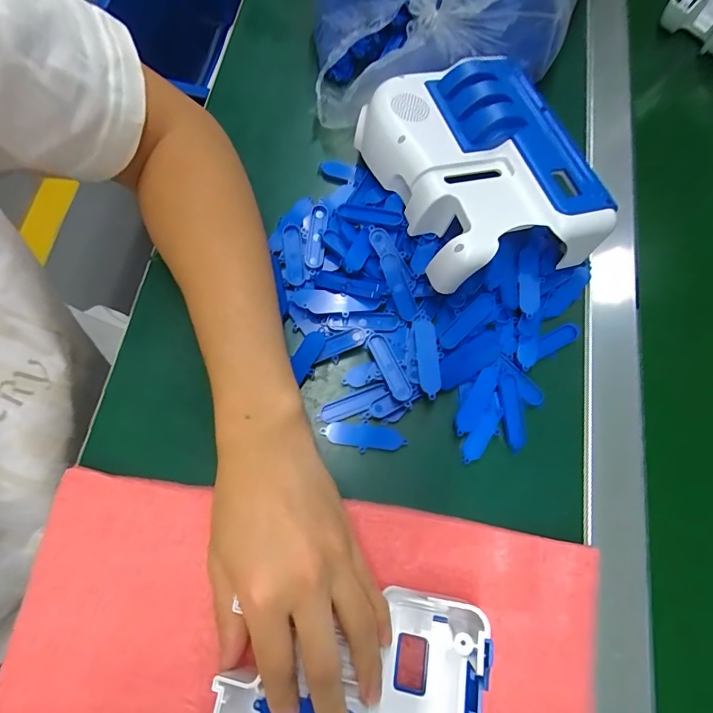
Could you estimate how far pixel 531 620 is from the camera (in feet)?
0.826

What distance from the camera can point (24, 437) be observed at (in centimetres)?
27.1

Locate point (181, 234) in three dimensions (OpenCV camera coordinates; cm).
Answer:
(-11.2, -7.8, 26.7)

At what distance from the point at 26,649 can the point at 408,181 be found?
375mm

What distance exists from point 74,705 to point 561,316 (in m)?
0.397

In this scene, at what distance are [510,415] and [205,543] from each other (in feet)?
0.726

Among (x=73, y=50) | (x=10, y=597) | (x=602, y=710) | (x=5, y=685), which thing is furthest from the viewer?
(x=602, y=710)

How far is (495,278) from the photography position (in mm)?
305

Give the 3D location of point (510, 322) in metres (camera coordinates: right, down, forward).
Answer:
(0.114, -0.025, 0.308)

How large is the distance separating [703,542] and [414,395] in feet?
2.518

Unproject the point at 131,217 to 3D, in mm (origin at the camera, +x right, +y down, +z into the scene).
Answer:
(-313, -192, 578)

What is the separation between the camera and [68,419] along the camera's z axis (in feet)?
0.954

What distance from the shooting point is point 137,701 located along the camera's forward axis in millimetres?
235

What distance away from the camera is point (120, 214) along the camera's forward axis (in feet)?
1.886

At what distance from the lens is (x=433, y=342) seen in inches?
11.70

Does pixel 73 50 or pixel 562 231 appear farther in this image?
pixel 562 231

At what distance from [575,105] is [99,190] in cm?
57.3

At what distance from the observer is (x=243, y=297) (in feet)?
0.858

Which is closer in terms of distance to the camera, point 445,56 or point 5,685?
point 5,685

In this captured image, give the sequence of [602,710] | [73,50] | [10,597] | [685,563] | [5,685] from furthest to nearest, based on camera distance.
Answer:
[685,563] > [602,710] > [10,597] > [5,685] > [73,50]

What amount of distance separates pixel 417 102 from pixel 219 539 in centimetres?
32.0

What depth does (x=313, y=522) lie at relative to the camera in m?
0.220
